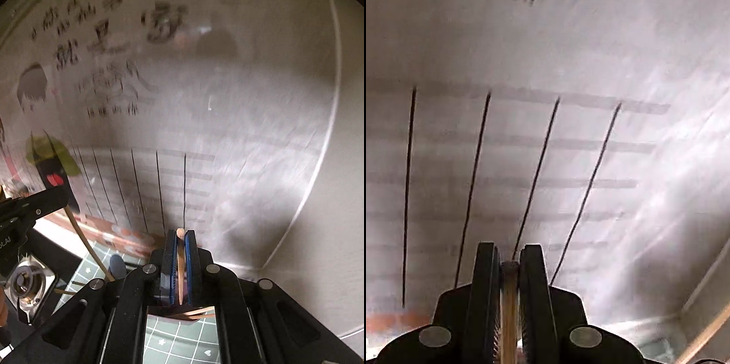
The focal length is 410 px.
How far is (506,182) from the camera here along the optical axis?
263mm

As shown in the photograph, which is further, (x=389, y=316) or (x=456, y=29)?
(x=389, y=316)

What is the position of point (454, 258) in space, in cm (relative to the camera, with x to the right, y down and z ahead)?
(-6.8, 5.7, 29.3)

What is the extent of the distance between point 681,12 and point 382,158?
0.20 metres

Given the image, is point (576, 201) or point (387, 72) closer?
point (387, 72)

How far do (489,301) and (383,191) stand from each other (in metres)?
0.17

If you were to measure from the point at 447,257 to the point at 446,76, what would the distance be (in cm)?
14.0

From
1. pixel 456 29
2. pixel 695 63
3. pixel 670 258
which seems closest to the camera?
pixel 456 29

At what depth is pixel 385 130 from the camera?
0.21 metres

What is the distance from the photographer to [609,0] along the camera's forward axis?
20.7cm

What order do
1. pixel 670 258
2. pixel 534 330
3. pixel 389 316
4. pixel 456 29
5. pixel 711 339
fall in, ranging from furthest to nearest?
pixel 711 339
pixel 670 258
pixel 389 316
pixel 456 29
pixel 534 330

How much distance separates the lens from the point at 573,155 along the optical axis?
266 millimetres

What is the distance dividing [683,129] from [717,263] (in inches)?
7.84

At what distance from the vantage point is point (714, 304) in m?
0.41

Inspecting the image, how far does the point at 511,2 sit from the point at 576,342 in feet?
0.55

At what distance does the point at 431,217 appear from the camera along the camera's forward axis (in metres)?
0.26

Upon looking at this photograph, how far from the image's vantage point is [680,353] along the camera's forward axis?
43.4cm

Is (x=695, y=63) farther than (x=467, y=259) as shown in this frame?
No

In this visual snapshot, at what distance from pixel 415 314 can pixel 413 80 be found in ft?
0.69

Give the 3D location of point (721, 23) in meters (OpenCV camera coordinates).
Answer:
(0.115, -0.099, 0.236)

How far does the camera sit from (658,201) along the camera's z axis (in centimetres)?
32.0

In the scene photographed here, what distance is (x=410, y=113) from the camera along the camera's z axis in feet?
0.70

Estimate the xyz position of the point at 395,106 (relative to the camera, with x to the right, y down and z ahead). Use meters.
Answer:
(-0.082, -0.040, 0.208)
